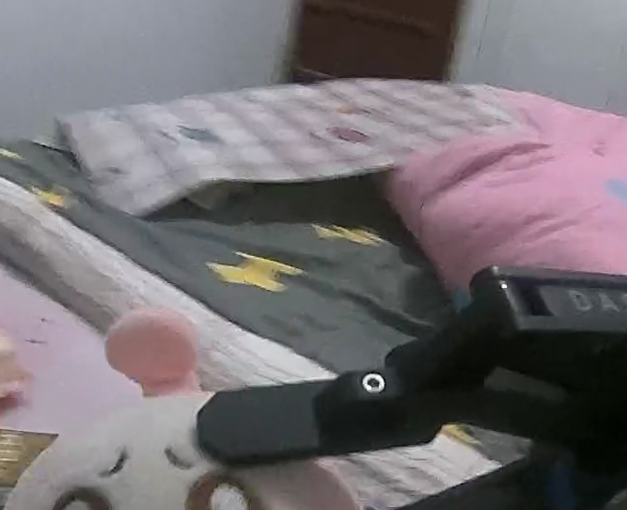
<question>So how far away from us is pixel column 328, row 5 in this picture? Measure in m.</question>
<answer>3.04 m.</answer>
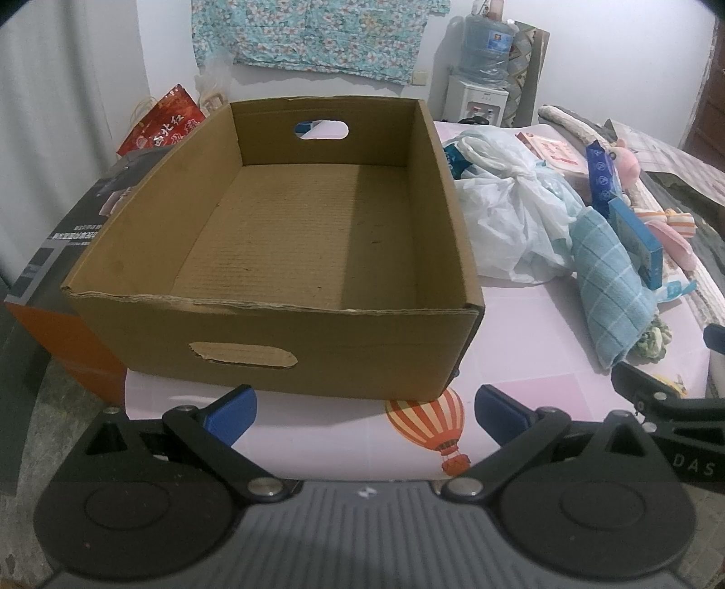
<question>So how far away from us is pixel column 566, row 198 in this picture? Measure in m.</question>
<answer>0.33 m.</answer>
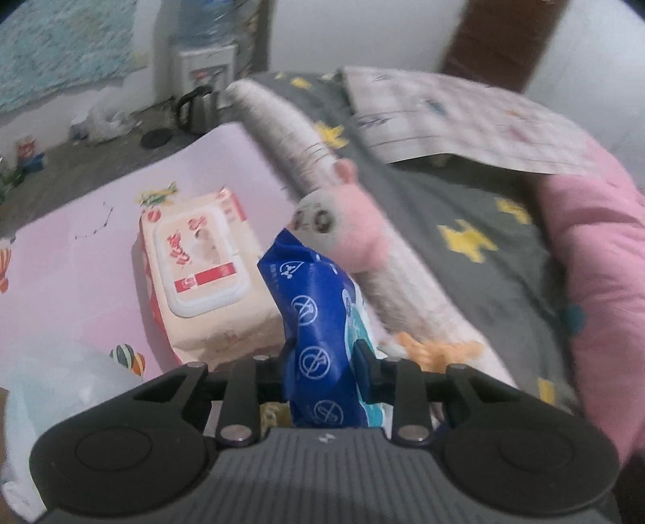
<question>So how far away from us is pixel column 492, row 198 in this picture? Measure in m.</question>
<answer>0.44 m.</answer>
